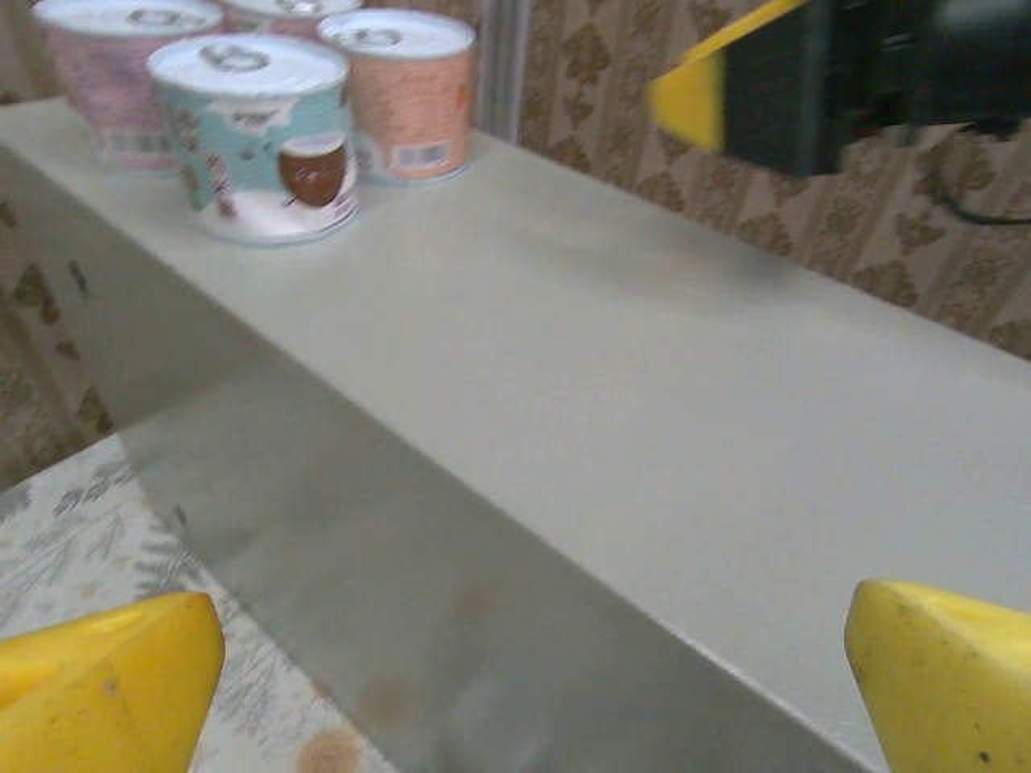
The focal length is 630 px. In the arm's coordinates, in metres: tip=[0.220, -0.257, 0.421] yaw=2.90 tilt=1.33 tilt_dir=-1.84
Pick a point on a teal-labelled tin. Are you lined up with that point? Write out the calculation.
Teal-labelled tin: pixel (255, 108)
Spot straight below the gripper: (504, 762)
Error right in the image ≈ -0.101 m
Error up in the image ≈ 0.193 m
Image right, in the arm's axes = (cos(yaw), sin(yaw)) = (cos(2.90), sin(2.90)) = (-0.971, 0.239)
Image up, in the arm's axes = (-sin(yaw), cos(yaw)) = (-0.239, -0.971)
Move = error right · image right + error up · image up = -0.101 · (-0.971, 0.239) + 0.193 · (-0.239, -0.971) = (0.052, -0.212) m
Target = tip + move = (0.220, -0.257) + (0.052, -0.212) = (0.272, -0.469) m
Distance to move = √(0.052² + (-0.212)²) = 0.218 m
Lined up (within 0.02 m)? 0.218 ≥ 0.02, so no
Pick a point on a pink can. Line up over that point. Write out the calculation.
Pink can: pixel (102, 41)
Spot straight below the gripper: (504, 762)
Error right in the image ≈ -0.178 m
Error up in the image ≈ 0.243 m
Image right, in the arm's axes = (cos(yaw), sin(yaw)) = (cos(2.90), sin(2.90)) = (-0.971, 0.239)
Image up, in the arm's axes = (-sin(yaw), cos(yaw)) = (-0.239, -0.971)
Move = error right · image right + error up · image up = -0.178 · (-0.971, 0.239) + 0.243 · (-0.239, -0.971) = (0.115, -0.278) m
Target = tip + move = (0.220, -0.257) + (0.115, -0.278) = (0.335, -0.535) m
Distance to move = √(0.115² + (-0.278)²) = 0.301 m
Lined up already (within 0.02 m)? 0.301 ≥ 0.02, so no
